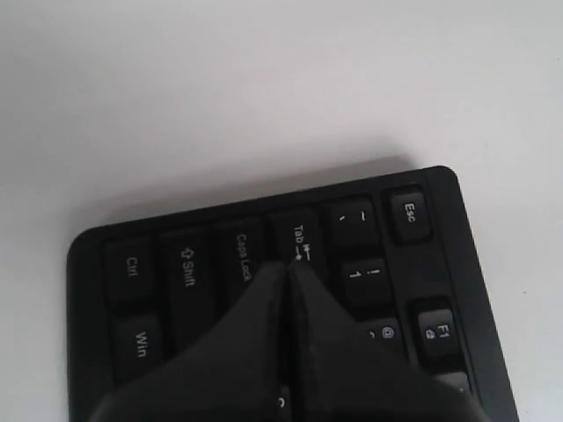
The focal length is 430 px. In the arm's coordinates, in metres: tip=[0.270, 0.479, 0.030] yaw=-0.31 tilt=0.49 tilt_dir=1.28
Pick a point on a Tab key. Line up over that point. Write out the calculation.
Tab key: at (300, 237)
Spot straight below the gripper: (283, 297)
Gap right in the picture ≈ 0.005 m
Gap up in the picture ≈ 0.023 m
Picture right, in the arm's axes = (cos(yaw), sin(yaw)) = (cos(-0.31), sin(-0.31)) = (0.952, -0.305)
Picture up, in the arm's axes = (-sin(yaw), cos(yaw)) = (0.305, 0.952)
Move = gap right × picture right + gap up × picture up = 0.005 × (0.952, -0.305) + 0.023 × (0.305, 0.952) = (0.012, 0.020) m
Target = tip + move = (0.270, 0.479) + (0.012, 0.020) = (0.282, 0.499) m
Length of the move = √(0.012² + 0.020²) = 0.023 m
Lined up already (within 0.02 m)? 0.023 ≥ 0.02, so no
